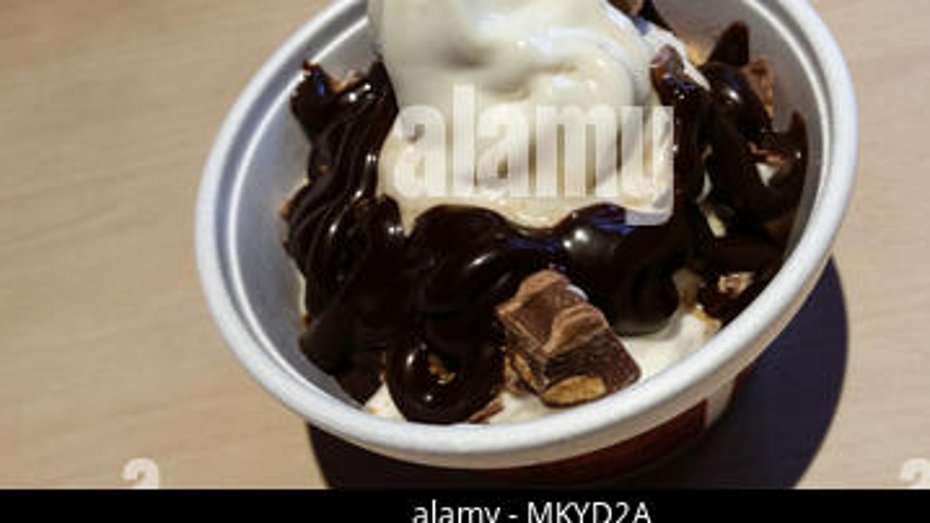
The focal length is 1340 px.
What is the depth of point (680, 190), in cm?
22.0
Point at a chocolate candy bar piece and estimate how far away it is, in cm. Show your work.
Position in the image: (563, 343)
Endpoints: (516, 293), (610, 392)
Size in the image = √((610 - 516)² + (392 - 293)²) = 137 px
Physical size ≈ 2.1 cm
Distance = focal length × physical size / size in the image = 1340 × 2.1 / 137 = 20.5 cm
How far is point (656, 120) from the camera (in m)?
0.226
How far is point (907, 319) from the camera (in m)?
0.244
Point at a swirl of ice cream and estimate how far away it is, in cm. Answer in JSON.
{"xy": [498, 58], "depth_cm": 21.7}
